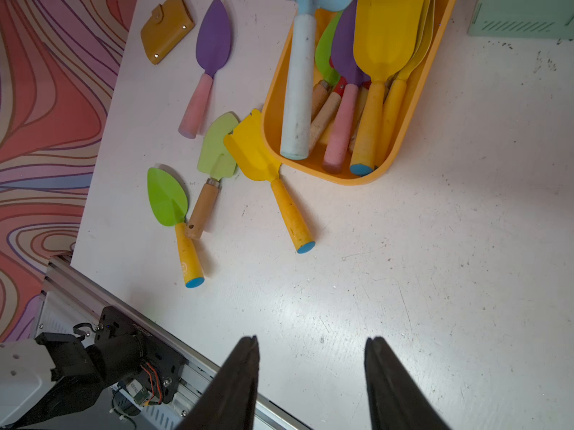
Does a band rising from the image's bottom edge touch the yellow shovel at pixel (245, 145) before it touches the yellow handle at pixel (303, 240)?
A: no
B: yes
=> A
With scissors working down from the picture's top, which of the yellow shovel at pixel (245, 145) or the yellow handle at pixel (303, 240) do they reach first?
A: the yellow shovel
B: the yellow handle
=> A
